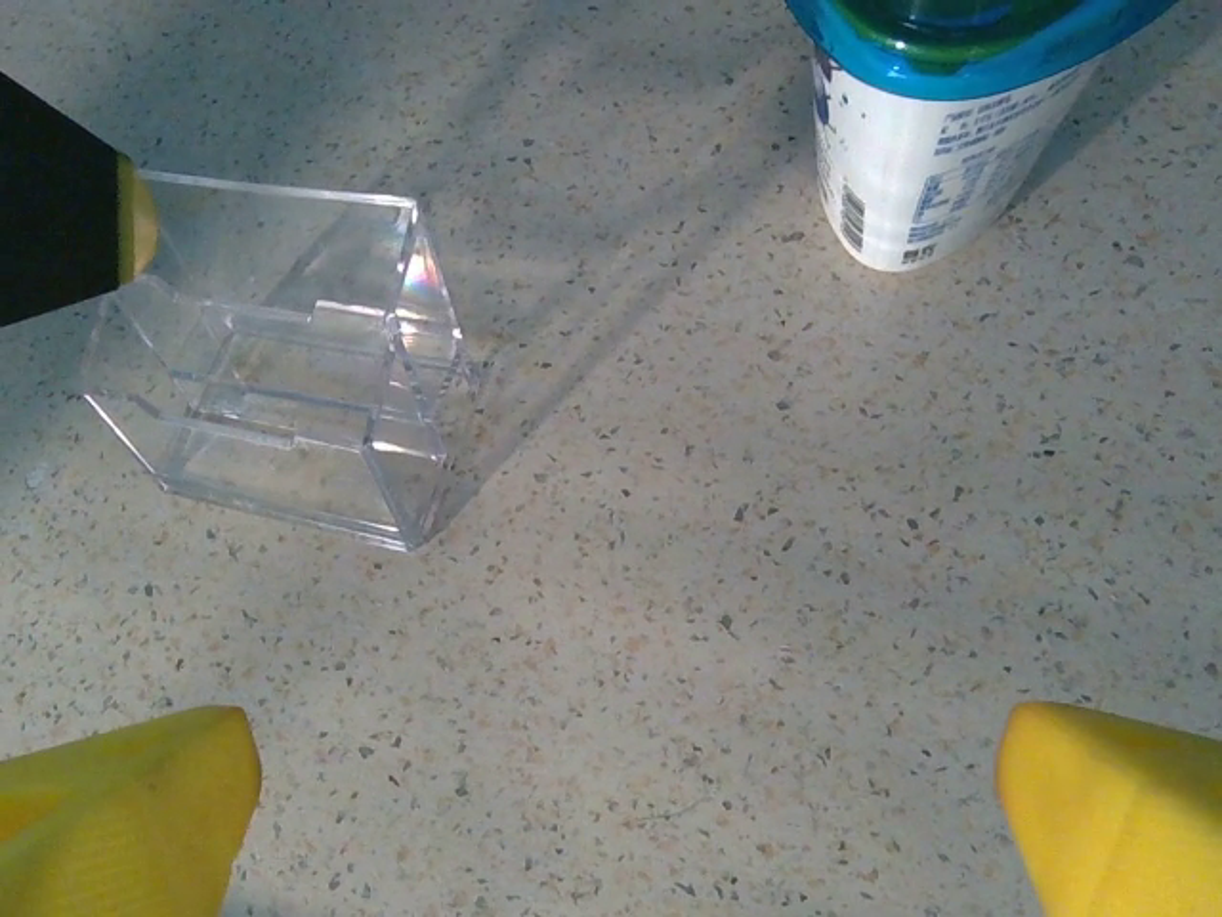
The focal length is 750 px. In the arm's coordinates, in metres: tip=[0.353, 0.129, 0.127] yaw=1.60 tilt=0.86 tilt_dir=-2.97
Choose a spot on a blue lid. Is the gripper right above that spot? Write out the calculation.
Blue lid: at (936, 79)
Spot straight below the gripper: (695, 758)
Gap right in the picture: about 0.060 m
Gap up in the picture: about 0.122 m
Picture right, in the arm's axes = (cos(yaw), sin(yaw)) = (cos(1.60), sin(1.60)) = (-0.029, 1.000)
Picture up, in the arm's axes = (-sin(yaw), cos(yaw)) = (-1.000, -0.029)
Move = gap right * picture right + gap up * picture up = 0.060 * (-0.029, 1.000) + 0.122 * (-1.000, -0.029) = (-0.124, 0.056) m
New position = tip + move = (0.353, 0.129) + (-0.124, 0.056) = (0.229, 0.185) m
Length of the move = sqrt((-0.124)^2 + 0.056^2) = 0.136 m
Lined up (within 0.02 m)? 0.136 >= 0.02, so no
